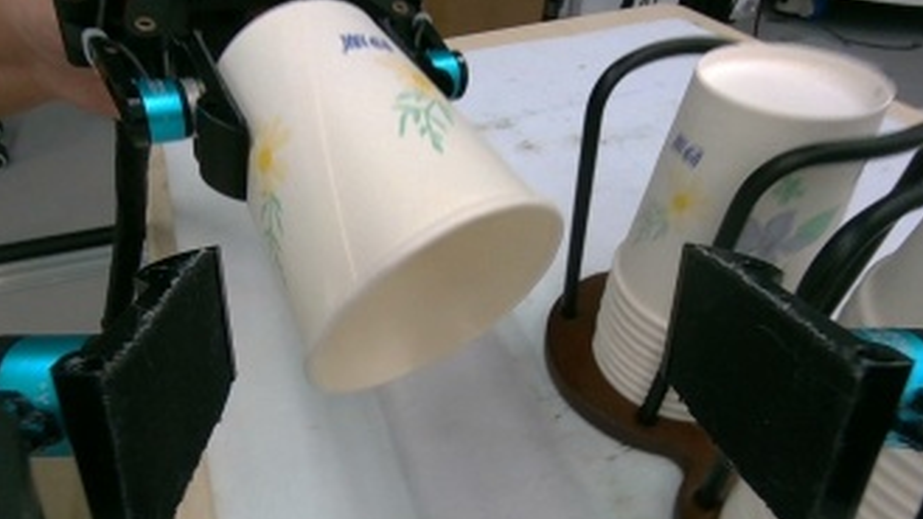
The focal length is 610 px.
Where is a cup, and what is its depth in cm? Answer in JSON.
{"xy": [411, 234], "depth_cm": 11.4}
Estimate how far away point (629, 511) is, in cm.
22.6
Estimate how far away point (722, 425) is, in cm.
9.1
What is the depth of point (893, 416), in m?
0.066
